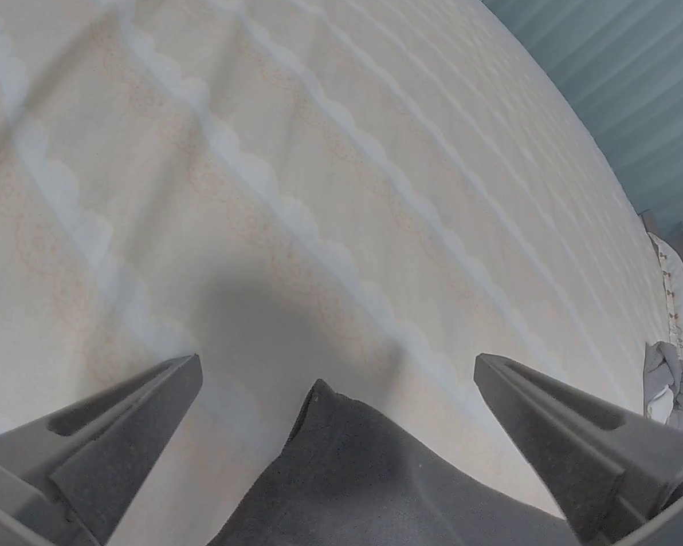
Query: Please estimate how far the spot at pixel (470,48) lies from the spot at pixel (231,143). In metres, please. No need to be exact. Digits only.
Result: 0.45
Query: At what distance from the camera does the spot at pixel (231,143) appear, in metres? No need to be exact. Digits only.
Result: 0.13
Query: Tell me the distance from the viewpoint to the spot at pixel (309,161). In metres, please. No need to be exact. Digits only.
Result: 0.15
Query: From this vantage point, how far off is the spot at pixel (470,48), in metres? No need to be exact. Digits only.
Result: 0.36
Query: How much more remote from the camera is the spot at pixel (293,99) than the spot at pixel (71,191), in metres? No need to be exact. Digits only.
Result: 0.07
